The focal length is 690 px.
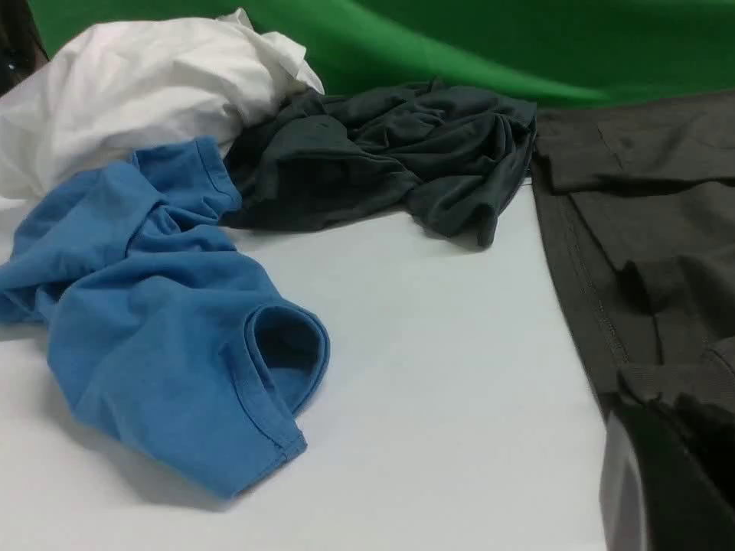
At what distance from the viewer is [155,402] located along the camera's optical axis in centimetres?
32.5

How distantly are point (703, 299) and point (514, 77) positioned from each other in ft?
1.047

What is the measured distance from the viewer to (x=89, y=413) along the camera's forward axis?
0.352m

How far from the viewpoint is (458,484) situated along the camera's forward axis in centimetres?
30.2

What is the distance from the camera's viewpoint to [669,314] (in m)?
0.372

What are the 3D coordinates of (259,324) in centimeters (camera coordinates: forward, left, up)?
(36.7, 5.6, -2.6)

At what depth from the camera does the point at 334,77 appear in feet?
2.019

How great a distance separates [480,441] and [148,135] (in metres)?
0.331

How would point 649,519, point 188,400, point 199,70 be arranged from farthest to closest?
point 199,70 → point 188,400 → point 649,519

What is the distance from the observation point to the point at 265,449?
0.321 metres

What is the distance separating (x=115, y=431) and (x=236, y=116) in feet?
0.916

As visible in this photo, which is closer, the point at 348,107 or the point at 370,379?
the point at 370,379

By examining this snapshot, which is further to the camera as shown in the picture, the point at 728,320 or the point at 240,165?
the point at 240,165

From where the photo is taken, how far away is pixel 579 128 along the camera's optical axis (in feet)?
1.941

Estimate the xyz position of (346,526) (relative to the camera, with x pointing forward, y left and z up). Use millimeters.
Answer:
(292, 9, -106)

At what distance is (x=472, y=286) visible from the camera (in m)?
0.429

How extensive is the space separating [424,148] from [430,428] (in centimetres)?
26.0

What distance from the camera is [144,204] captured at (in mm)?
447

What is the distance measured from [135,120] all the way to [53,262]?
0.418 feet

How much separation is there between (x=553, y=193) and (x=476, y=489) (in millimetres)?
280

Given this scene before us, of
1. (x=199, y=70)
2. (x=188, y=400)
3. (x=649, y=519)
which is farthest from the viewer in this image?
(x=199, y=70)

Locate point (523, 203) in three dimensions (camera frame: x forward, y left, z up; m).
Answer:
(0.512, -0.116, 0.054)

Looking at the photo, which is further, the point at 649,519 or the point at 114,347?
the point at 114,347
